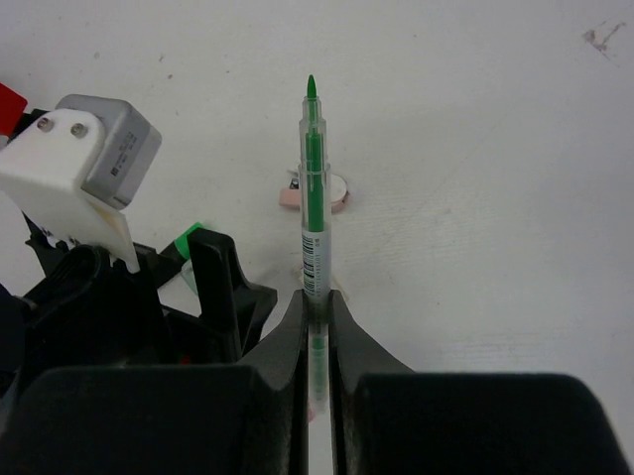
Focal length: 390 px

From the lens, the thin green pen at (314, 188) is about 118 millimeters away.
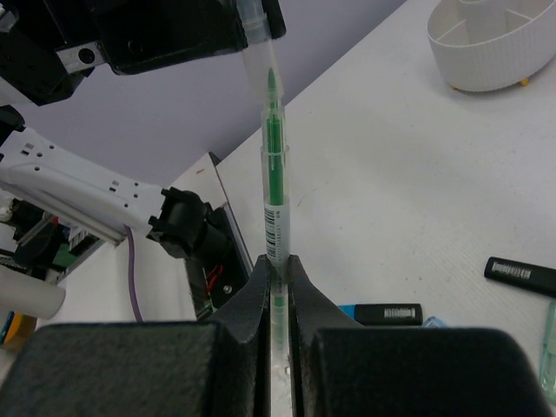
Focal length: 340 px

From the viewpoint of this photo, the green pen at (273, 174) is 115 millimeters away.
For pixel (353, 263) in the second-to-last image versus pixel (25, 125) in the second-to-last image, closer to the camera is pixel (25, 125) in the second-to-last image.
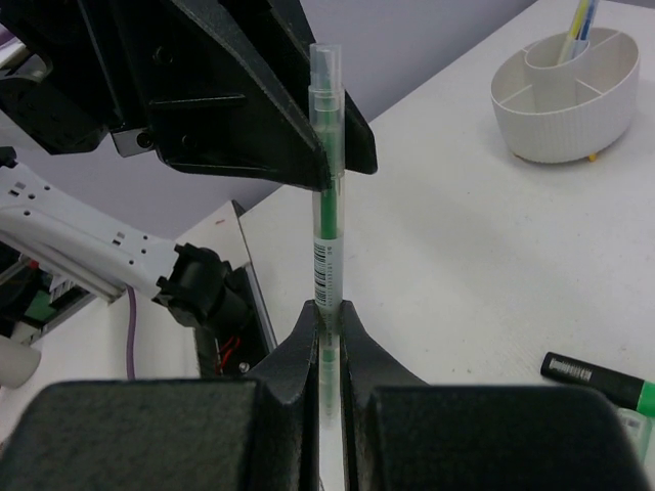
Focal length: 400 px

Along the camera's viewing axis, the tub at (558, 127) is 428 millimeters out.
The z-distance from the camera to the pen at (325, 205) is 115 millimeters.
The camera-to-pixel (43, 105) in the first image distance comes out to 485 millimeters.
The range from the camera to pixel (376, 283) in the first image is 368 millimeters.
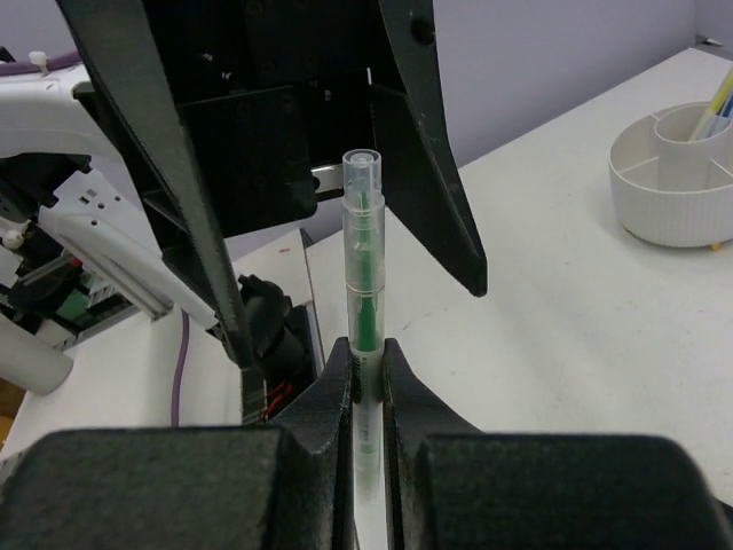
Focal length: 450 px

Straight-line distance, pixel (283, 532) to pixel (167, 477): 12 millimeters.
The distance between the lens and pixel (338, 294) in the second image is 436 millimeters.
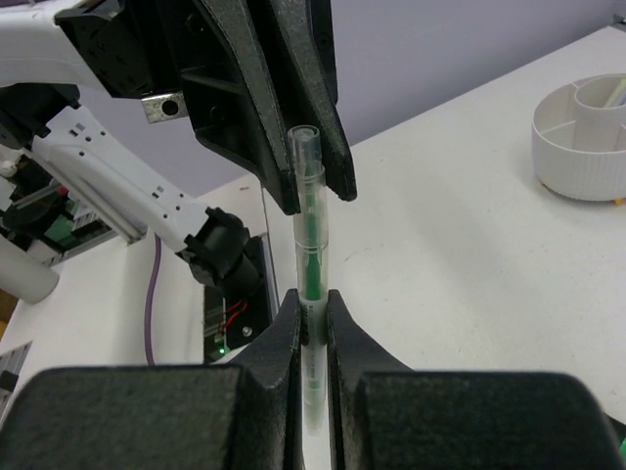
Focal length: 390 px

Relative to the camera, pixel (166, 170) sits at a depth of 758 millimeters.
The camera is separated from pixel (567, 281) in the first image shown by 332 millimeters.
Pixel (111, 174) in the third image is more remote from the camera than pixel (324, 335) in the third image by 548 millimeters.
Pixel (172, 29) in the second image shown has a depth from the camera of 109 millimeters.
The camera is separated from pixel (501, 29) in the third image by 710 millimeters.
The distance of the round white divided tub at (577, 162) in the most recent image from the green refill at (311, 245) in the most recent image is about 436 millimeters.
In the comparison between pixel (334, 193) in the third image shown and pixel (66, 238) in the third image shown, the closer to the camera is pixel (334, 193) in the third image shown.
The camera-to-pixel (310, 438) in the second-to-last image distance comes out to 73 millimeters.
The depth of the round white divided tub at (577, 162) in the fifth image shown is 425 millimeters.
